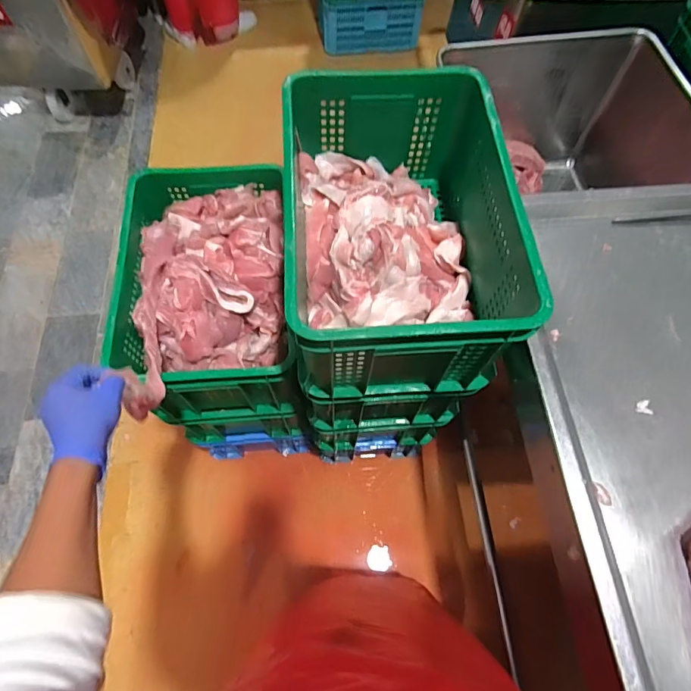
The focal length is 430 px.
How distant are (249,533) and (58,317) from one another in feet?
3.408

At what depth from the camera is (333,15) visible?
202.7 centimetres

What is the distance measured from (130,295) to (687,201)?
1.086 m

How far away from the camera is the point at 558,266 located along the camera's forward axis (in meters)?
0.789

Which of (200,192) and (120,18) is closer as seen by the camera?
(200,192)

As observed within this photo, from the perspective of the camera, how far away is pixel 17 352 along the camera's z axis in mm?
1514

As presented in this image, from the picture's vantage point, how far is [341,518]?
1.357m

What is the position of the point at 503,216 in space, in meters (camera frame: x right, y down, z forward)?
(0.246, -0.201, 0.675)

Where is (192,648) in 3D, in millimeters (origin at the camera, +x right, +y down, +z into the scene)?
(-421, 831, 1189)

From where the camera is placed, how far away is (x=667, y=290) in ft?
2.531

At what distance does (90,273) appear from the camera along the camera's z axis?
1.676 metres

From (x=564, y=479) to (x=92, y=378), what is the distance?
2.180 ft

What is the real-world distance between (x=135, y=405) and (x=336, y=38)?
2181 millimetres

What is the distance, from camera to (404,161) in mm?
902

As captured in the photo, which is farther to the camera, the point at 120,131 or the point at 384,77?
the point at 120,131

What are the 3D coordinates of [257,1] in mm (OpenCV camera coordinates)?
(-470, -1835, 2307)

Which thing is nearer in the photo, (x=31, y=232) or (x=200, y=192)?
(x=200, y=192)

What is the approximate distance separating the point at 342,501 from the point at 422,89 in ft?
3.741

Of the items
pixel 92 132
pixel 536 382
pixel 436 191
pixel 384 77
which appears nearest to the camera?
pixel 536 382

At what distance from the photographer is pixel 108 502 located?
1.365 meters

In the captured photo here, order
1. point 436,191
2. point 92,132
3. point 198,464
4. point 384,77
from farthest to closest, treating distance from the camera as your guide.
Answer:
point 92,132, point 198,464, point 436,191, point 384,77

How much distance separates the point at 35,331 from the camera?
1.558 metres

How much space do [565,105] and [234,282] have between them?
1.346 metres
